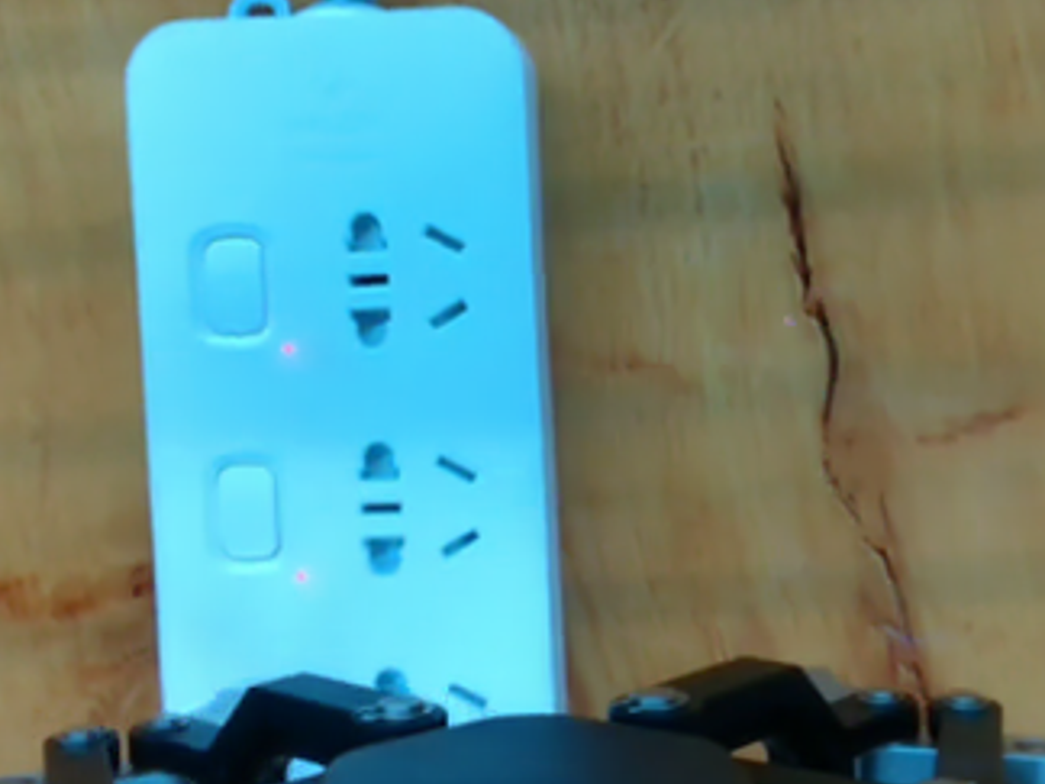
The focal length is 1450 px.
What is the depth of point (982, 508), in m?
0.289
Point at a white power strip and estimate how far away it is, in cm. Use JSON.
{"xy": [337, 130], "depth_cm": 26.4}
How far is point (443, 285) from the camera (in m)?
0.264
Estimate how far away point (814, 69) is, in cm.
28.6
